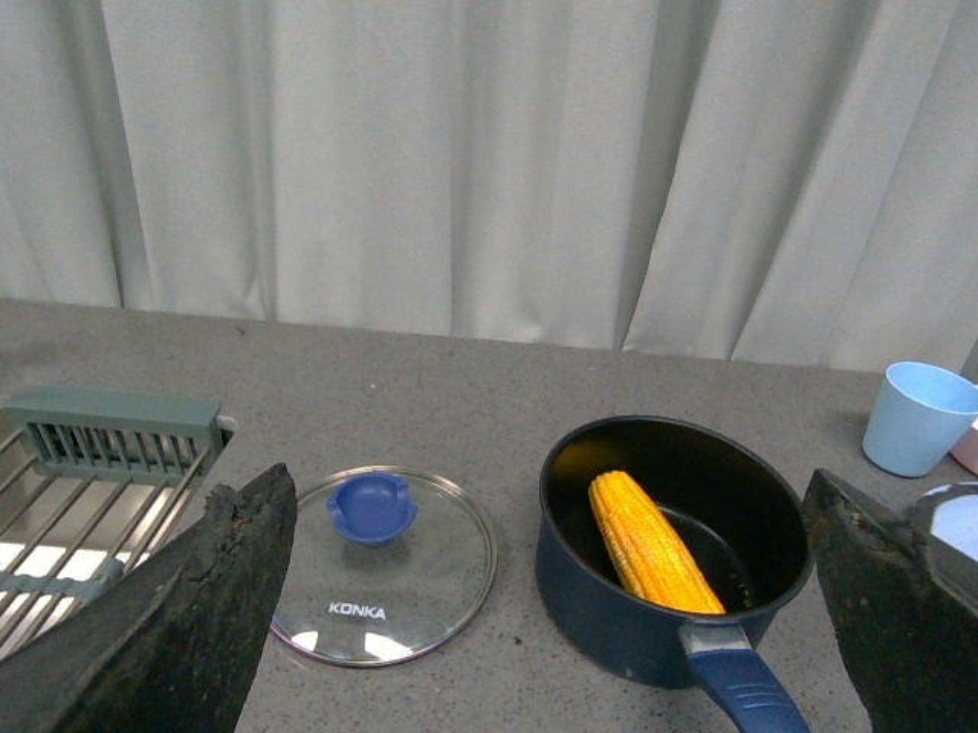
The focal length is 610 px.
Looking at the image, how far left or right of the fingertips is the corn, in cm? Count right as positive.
9.3
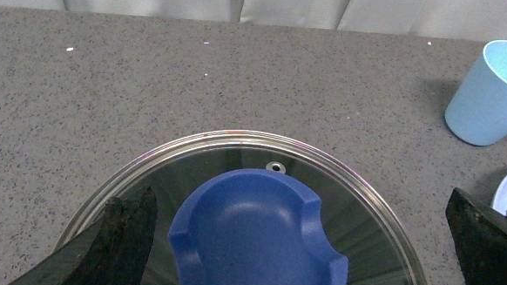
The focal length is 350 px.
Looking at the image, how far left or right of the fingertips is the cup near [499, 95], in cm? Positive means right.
19.2
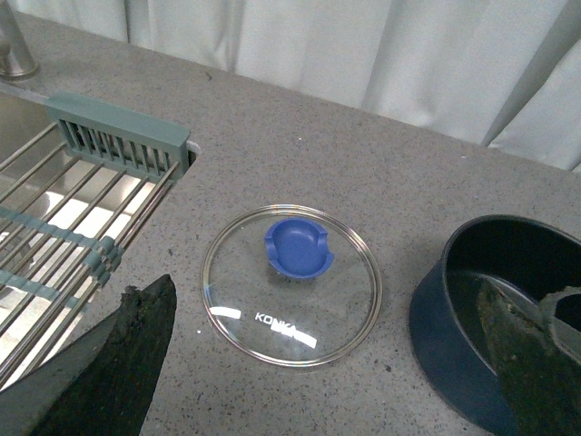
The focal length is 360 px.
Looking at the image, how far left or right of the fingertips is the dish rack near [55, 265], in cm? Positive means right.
-27.3
